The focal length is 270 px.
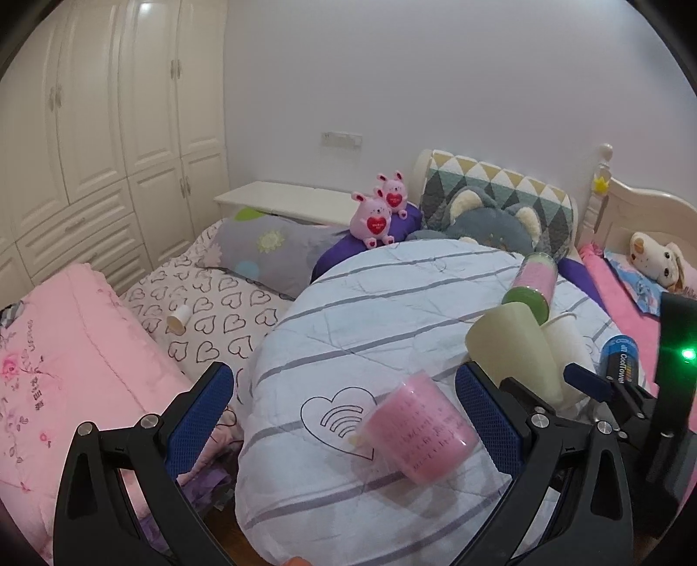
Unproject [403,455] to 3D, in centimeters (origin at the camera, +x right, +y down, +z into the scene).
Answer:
(3.8, 10.4, 13.9)

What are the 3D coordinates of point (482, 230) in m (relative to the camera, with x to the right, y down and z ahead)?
(0.472, -0.186, 0.805)

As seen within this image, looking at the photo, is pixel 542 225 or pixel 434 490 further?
pixel 542 225

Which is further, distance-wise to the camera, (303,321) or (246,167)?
(246,167)

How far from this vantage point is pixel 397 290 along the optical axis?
335 millimetres

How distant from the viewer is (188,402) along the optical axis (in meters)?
0.074

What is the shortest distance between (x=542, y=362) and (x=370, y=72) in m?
1.304

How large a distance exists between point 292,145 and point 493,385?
1.557 metres

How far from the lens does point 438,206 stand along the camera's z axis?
960 millimetres

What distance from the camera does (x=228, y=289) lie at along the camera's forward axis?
977 millimetres

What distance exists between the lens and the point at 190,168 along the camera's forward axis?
1.397m

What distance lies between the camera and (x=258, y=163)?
152.5 centimetres

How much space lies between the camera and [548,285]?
0.261m

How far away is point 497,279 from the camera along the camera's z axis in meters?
0.365

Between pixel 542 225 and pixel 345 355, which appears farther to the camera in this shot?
pixel 542 225

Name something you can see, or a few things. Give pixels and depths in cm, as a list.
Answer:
- small paper cup (178, 320): 78.1 cm

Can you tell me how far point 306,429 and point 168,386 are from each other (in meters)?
0.420

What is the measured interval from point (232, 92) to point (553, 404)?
197.7 cm
